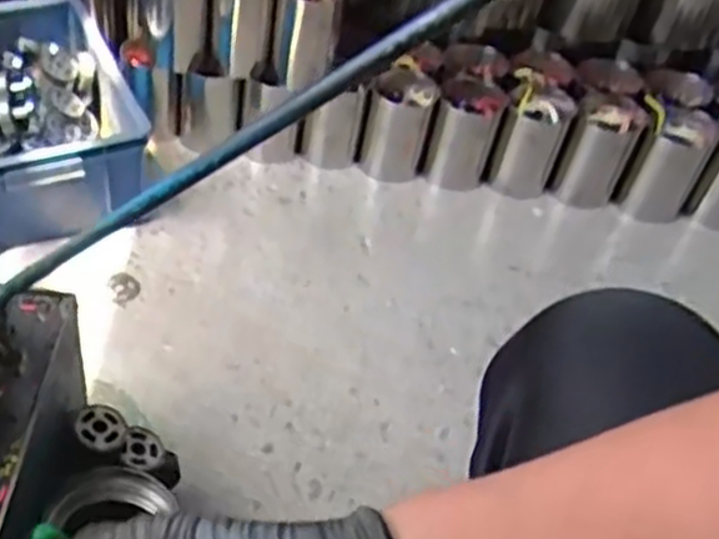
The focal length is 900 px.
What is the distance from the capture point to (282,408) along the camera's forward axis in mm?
1005

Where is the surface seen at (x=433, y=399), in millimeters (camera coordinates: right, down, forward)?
(79, 150, 1052)

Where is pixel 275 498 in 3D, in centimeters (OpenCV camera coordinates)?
(-8.8, 23.8, 92.1)

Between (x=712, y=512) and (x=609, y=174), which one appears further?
(x=609, y=174)

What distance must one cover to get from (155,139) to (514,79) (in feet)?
1.630

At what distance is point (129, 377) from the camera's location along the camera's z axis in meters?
0.997

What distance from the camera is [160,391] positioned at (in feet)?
3.198

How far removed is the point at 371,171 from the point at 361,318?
27.2cm

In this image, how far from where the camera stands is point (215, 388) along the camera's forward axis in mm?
1001

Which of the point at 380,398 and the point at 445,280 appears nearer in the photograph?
the point at 380,398

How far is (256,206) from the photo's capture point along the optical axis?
1.234m

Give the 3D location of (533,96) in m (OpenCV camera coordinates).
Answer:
(0.220, -0.227, 1.316)

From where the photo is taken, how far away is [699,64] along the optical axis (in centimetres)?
137.1

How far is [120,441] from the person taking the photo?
2.494ft

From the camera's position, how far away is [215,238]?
1.197m

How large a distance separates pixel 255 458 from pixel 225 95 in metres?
0.556

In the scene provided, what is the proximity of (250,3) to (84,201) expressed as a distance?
34.1 centimetres

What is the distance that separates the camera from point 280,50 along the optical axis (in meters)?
1.216

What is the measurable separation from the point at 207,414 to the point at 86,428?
223mm

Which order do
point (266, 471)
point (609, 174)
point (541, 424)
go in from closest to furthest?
1. point (541, 424)
2. point (266, 471)
3. point (609, 174)

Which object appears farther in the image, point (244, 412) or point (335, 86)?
point (244, 412)

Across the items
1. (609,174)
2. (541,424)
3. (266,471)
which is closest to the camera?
(541,424)

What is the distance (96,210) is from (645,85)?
753 mm
